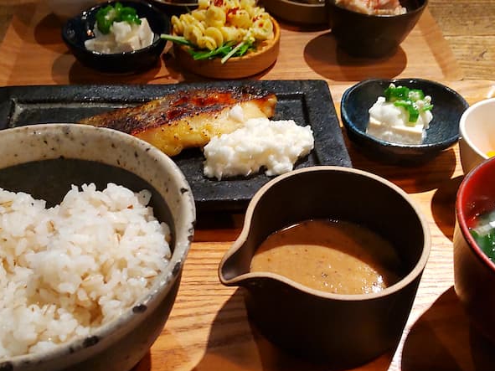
Taking 21 in as the threshold, is the grilled fish fillet beyond it from the camera? (yes/no) No
I'd like the distance from the camera to the black stone plate. (Unit: inches) 15.8
I need to know which of the surface at (203,252) and the wooden bowl of salad at pixel (231,63) is farther from the camera. wooden bowl of salad at pixel (231,63)
